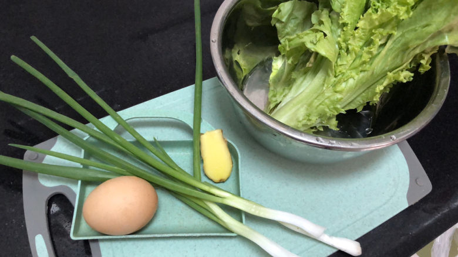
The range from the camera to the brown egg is 0.31 m.
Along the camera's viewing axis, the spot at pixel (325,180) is 0.37 m out.
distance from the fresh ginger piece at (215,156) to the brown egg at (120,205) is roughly 0.09 m
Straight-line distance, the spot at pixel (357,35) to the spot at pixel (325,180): 0.13 m.
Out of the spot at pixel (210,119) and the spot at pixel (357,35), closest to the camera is the spot at pixel (357,35).
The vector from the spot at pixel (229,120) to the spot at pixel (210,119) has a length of 0.02 m.
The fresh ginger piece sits 0.36 m from the camera.
